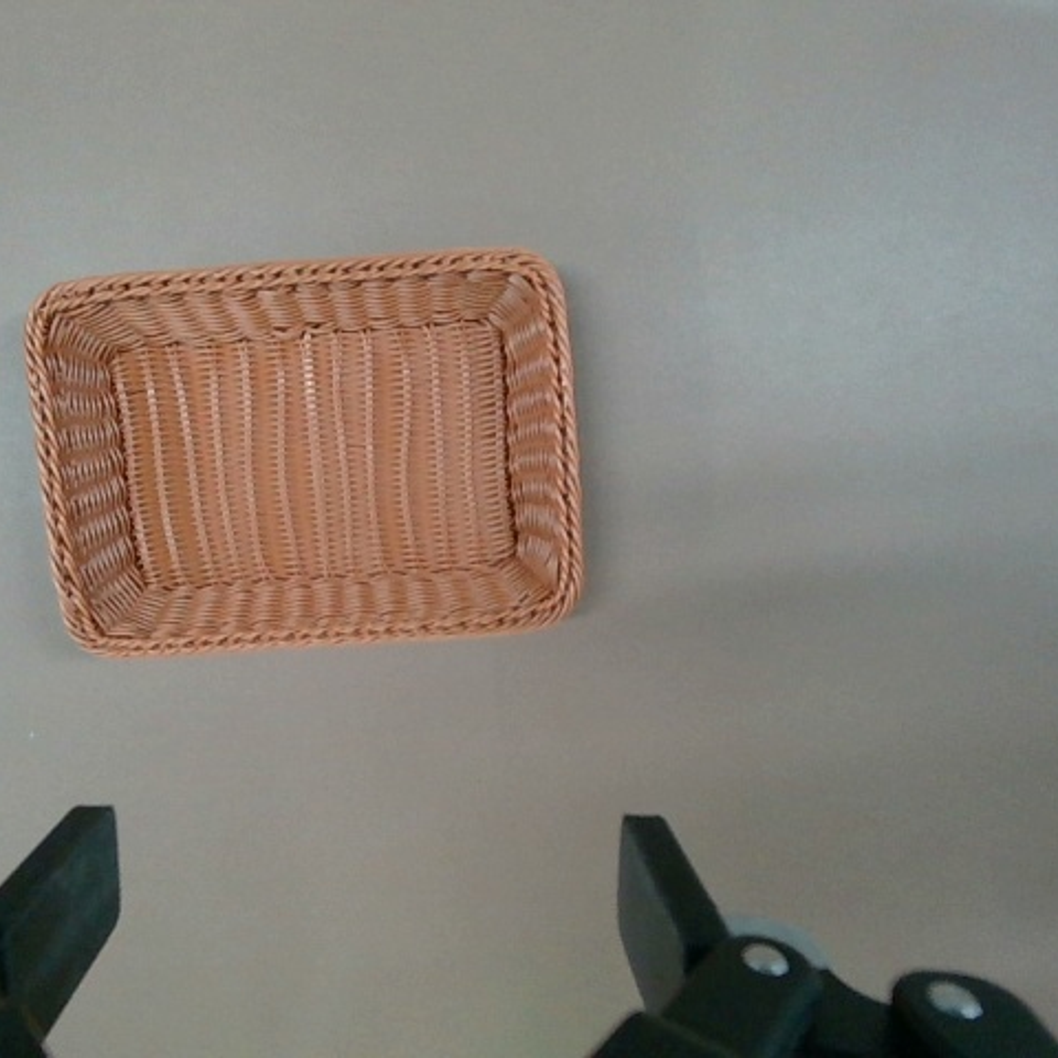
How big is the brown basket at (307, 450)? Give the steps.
Actual span ≈ 34.3 cm
Edges: (41, 470), (573, 435)
Span in the image = √((573 - 41)² + (470 - 435)²) = 533 px
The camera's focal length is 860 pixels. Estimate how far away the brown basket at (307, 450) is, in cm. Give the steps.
Distance = focal length · actual span / span in the image = 860 · 34.3 / 533 = 55.3 cm
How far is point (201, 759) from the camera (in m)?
0.636
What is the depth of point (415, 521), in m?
0.611
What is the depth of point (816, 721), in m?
0.636
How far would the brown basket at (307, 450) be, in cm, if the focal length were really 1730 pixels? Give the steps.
Distance = focal length · actual span / span in the image = 1730 · 34.3 / 533 = 111.3 cm
